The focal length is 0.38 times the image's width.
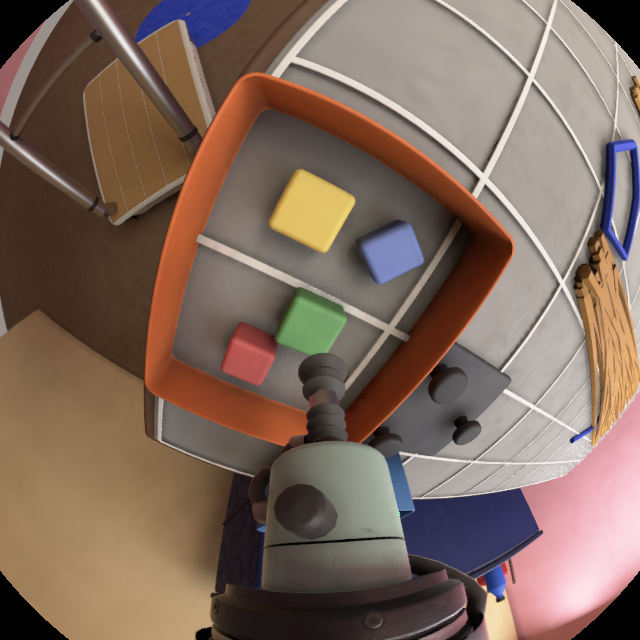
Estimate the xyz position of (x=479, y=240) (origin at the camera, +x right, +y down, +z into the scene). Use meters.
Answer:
(0.115, -0.058, 0.145)

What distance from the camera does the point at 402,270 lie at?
143 millimetres

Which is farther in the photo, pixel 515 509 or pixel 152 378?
pixel 515 509

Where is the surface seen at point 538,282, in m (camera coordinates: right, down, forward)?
(0.213, -0.037, 0.170)

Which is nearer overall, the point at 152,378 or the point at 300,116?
the point at 300,116

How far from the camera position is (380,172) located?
133 mm

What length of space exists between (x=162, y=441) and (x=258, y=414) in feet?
0.610

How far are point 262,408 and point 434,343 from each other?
152 millimetres

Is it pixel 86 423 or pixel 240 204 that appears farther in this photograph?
pixel 86 423

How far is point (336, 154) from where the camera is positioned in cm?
12.8

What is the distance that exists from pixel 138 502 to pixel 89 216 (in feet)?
4.233

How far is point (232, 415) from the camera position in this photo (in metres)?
0.181

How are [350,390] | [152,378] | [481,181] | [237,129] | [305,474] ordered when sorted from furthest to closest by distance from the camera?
[350,390], [152,378], [481,181], [237,129], [305,474]

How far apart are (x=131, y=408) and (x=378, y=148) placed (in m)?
1.441

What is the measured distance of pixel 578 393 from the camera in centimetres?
27.8

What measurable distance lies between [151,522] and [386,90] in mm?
1313

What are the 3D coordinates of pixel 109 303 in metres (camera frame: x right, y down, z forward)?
(-1.060, -0.083, 0.913)

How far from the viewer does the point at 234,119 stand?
93 millimetres

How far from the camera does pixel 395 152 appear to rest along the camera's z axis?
0.104 m

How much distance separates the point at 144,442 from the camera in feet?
2.848

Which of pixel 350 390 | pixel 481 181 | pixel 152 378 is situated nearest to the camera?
pixel 481 181

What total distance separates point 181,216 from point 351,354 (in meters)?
0.156

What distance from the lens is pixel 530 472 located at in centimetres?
45.2
